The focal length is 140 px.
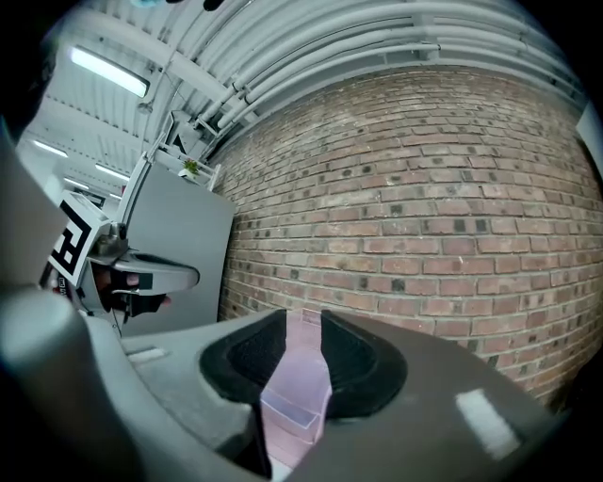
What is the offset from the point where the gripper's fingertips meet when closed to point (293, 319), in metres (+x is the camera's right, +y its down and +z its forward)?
(-0.022, 0.235, 0.379)

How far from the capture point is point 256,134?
3.533 feet

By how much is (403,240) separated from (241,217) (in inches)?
32.96

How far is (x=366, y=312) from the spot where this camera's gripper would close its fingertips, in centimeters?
38.2

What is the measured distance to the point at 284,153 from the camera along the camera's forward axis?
0.771m

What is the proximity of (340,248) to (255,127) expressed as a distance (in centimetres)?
144.9

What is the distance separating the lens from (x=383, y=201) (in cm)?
42.7

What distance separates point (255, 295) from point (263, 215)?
0.407 meters

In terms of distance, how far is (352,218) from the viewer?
474 millimetres

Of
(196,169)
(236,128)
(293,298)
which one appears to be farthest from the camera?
(236,128)

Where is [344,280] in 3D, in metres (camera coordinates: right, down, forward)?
(0.140, 0.126, 0.445)

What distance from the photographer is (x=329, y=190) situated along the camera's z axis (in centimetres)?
55.1

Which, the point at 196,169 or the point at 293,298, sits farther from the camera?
the point at 196,169

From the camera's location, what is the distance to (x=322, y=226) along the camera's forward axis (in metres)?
0.531

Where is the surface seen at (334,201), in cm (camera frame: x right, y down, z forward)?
(12.8, -15.1, 52.5)

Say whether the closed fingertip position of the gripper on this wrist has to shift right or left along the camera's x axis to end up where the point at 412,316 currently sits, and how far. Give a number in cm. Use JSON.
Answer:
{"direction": "right", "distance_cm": 31.9}

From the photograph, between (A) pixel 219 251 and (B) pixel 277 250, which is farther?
(A) pixel 219 251

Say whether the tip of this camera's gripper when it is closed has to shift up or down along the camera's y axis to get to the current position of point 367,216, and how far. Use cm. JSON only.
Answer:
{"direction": "up", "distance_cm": 13.8}

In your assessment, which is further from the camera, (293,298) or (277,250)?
(277,250)

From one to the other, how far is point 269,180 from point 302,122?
45.4 centimetres

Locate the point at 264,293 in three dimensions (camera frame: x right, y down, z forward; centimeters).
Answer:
(-16.8, 23.5, 61.3)

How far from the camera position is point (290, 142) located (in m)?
0.766

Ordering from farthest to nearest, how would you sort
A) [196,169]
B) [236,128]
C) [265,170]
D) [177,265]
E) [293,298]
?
[236,128]
[265,170]
[196,169]
[293,298]
[177,265]

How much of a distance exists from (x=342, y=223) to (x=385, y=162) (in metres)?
0.289

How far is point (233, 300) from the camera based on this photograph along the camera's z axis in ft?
2.376

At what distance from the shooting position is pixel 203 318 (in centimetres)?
60.9

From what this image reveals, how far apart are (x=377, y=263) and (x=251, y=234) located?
2.044 feet
